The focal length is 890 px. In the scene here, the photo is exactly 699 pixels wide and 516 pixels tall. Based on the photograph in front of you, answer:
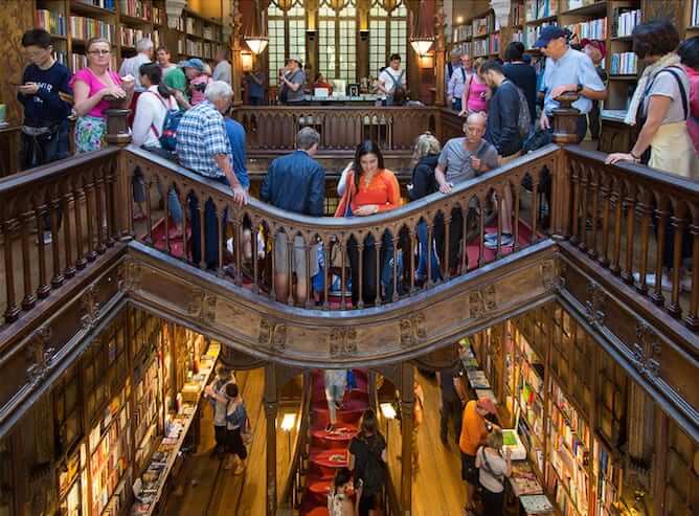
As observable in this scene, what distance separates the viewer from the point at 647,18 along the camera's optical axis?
6809 mm

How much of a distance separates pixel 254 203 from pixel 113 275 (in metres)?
0.81

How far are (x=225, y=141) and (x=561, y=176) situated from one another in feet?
5.74

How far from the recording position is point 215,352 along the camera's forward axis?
11.1 meters

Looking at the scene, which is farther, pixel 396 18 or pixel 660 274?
pixel 396 18

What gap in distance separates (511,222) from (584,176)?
1046 mm

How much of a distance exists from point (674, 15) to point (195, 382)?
6110 millimetres

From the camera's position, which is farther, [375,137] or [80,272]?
[375,137]

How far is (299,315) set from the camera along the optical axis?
4.95 m

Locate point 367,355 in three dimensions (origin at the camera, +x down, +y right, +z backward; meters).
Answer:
(0.55, 0.10, -5.06)

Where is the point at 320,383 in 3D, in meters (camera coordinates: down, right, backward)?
(1.42, -0.33, -10.03)

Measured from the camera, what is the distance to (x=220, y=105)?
462 cm

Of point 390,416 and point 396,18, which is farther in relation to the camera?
point 396,18

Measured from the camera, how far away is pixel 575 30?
8.55 metres

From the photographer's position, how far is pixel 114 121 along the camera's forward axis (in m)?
4.60

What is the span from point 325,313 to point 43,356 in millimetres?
1966

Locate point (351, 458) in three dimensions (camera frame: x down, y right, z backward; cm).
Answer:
(162, 1, -718)

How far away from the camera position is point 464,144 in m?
5.00

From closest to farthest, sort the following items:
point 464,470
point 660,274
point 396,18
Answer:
point 660,274, point 464,470, point 396,18

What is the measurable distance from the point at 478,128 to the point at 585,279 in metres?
1.19

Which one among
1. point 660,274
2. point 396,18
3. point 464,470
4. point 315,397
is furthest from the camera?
point 396,18

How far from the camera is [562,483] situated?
660 cm

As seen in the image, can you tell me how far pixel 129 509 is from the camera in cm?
679
